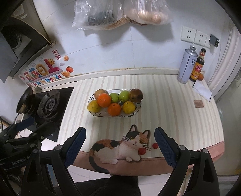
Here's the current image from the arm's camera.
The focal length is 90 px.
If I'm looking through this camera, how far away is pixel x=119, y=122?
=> Approx. 432 mm
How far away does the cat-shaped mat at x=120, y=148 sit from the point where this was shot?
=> Approx. 368 mm
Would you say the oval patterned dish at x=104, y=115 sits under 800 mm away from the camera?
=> Yes
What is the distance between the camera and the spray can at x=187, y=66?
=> Approx. 380 mm
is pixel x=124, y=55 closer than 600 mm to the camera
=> Yes
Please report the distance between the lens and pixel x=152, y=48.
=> Approx. 415 mm
